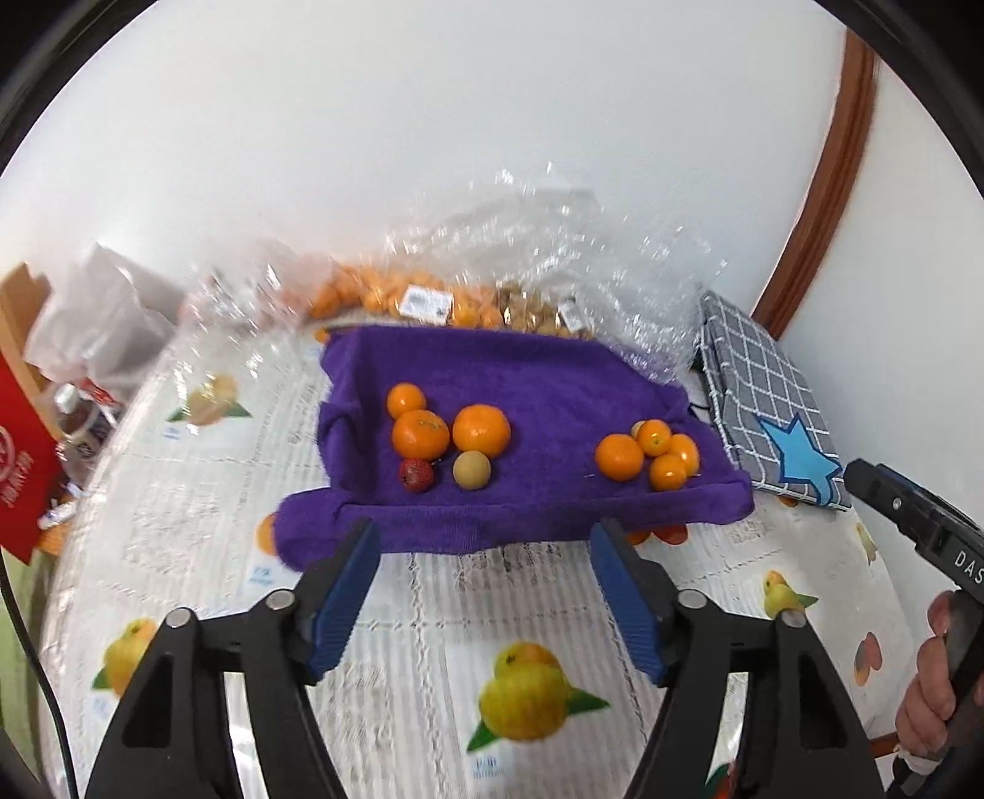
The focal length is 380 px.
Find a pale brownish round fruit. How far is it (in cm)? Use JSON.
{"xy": [473, 470], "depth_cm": 25.8}
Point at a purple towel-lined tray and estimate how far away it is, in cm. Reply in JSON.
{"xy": [561, 392], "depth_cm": 36.9}
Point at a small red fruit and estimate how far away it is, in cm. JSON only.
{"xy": [415, 470], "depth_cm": 25.0}
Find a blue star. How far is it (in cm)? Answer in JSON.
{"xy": [801, 461], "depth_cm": 34.3}
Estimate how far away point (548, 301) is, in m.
0.423
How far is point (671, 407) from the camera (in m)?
0.353
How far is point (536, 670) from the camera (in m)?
0.185
